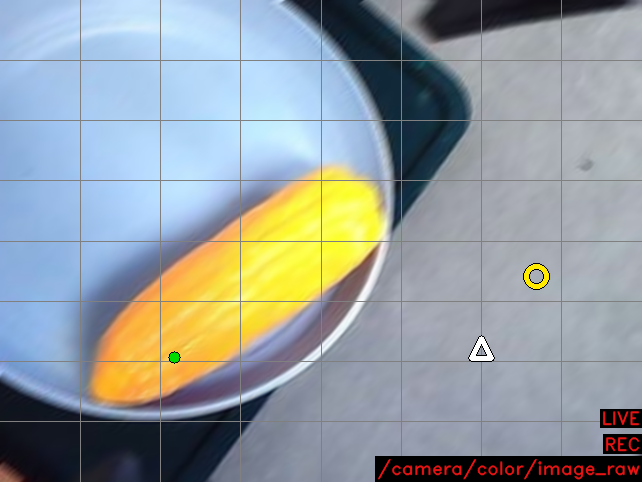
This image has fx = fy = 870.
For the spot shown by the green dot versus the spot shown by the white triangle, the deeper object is the spot shown by the white triangle.
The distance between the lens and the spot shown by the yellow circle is 17 in.
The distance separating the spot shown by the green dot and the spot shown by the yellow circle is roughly 7 in.
